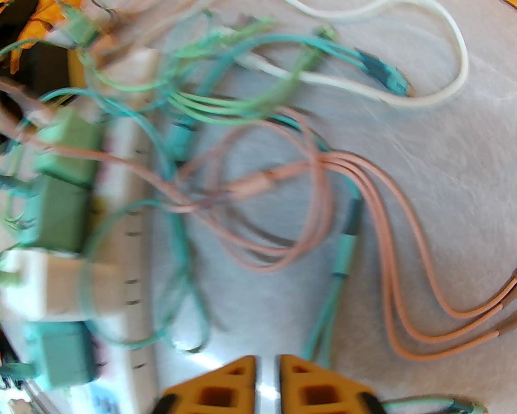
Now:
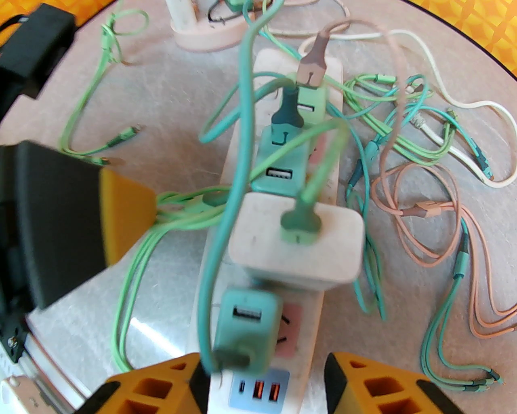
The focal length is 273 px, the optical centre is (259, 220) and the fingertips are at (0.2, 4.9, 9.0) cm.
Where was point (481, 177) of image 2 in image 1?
[381, 100]
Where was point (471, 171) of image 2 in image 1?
[361, 97]
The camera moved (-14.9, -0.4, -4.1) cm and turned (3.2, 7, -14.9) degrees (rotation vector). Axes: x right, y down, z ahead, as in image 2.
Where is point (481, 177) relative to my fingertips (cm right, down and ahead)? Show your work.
Same point in image 1: (381, 100)
Lens distortion: too large to triangulate
Estimated depth ≈ 19.8 cm
Right of the camera ≈ 22.6 cm
Down from the camera ≈ -4.3 cm
From the fingertips = (right, down, depth) - fingertips = (22.6, -4.3, 19.8) - (0.2, 4.9, 9.0) = (22.4, -9.2, 10.8) cm
Between the fingers? no
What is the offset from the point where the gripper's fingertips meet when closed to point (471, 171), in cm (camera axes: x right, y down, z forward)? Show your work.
Same point in image 1: (361, 97)
Lens distortion: too large to triangulate
Estimated depth ≈ 20.6 cm
Right of the camera ≈ 21.8 cm
Down from the camera ≈ -5.0 cm
From the fingertips = (right, down, depth) - fingertips = (21.8, -5.0, 20.6) - (0.2, 4.9, 9.0) = (21.6, -9.9, 11.6) cm
Between the fingers? no
